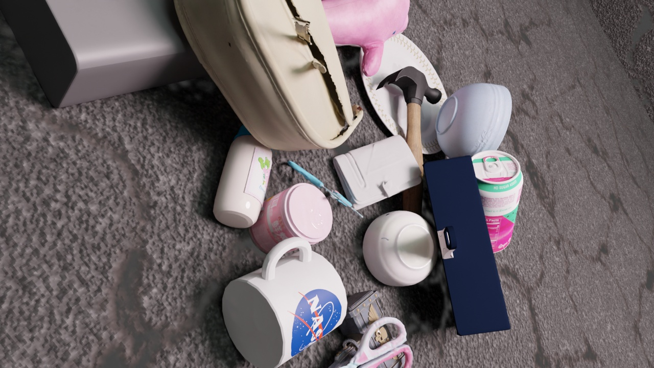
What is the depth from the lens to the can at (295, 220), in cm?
52.5
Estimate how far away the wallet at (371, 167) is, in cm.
66.2
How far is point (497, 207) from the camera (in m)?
0.708
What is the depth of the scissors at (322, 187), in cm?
57.6
